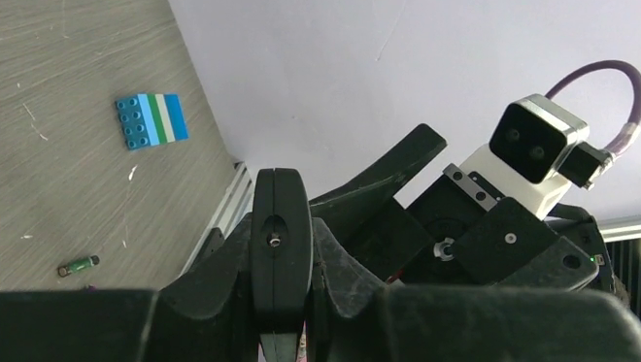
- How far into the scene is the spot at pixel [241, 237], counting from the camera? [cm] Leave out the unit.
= 11
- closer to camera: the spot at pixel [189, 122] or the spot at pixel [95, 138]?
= spot at pixel [95, 138]
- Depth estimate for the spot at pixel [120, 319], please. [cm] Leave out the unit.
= 3
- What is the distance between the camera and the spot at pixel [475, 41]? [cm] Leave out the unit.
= 71
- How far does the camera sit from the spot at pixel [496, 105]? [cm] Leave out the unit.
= 75
